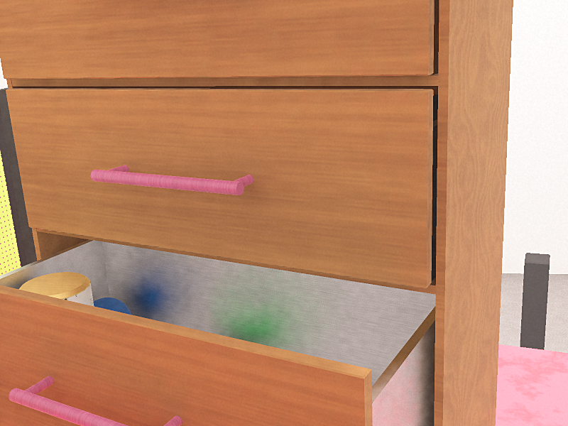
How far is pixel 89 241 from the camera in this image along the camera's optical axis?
78.6 cm

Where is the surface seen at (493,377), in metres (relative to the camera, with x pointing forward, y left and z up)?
(0.713, -0.229, -0.179)

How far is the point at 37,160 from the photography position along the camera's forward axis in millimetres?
681

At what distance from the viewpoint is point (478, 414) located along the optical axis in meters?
0.66

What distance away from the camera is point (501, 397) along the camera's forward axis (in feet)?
3.06

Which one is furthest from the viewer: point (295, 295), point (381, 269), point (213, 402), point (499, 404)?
point (499, 404)

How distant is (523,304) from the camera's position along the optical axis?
2256mm

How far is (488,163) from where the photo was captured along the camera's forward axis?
59.4cm

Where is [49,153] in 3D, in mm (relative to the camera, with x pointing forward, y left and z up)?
(670, 240, 61)

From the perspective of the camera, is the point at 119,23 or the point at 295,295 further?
the point at 295,295

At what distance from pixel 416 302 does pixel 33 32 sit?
0.45 m

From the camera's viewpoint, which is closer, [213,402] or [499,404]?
[213,402]

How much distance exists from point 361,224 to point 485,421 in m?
0.32

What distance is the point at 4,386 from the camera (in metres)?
0.61

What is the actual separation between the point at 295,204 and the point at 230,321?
0.803 feet

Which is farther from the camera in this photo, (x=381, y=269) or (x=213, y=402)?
(x=381, y=269)

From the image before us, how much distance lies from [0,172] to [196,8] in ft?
3.00

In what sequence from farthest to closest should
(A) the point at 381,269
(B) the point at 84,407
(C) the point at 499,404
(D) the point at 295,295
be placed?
1. (C) the point at 499,404
2. (D) the point at 295,295
3. (B) the point at 84,407
4. (A) the point at 381,269

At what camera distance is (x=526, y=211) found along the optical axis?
3.42 meters

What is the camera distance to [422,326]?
525mm

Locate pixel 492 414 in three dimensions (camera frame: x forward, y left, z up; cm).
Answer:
(72.6, -23.1, -22.4)

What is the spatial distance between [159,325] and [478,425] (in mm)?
364

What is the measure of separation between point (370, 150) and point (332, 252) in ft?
0.30
